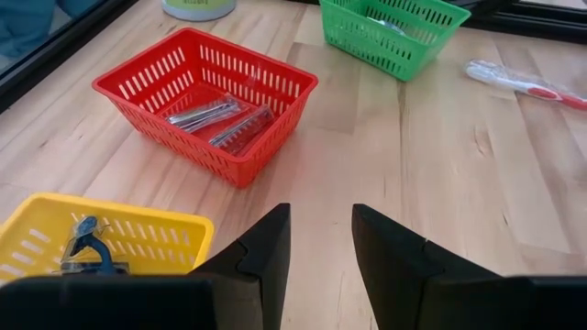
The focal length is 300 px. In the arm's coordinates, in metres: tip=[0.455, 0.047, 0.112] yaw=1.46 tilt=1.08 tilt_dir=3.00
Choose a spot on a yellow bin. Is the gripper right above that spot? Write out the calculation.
Yellow bin: at (160, 239)
Going straight down, the gripper lands at: (302, 312)
Offset right in the image ≈ -0.091 m
Offset up in the image ≈ 0.030 m
Image right, in the arm's axes = (cos(yaw), sin(yaw)) = (cos(1.46), sin(1.46)) = (0.111, 0.994)
Image up, in the arm's axes = (-sin(yaw), cos(yaw)) = (-0.994, 0.111)
Move = offset right × image right + offset up × image up = -0.091 × (0.111, 0.994) + 0.030 × (-0.994, 0.111) = (-0.040, -0.087) m
Target = tip + move = (0.455, 0.047) + (-0.040, -0.087) = (0.415, -0.040) m
Distance to move = √((-0.040)² + (-0.087)²) = 0.096 m
Lined up (within 0.02 m)? 0.096 ≥ 0.02, so no
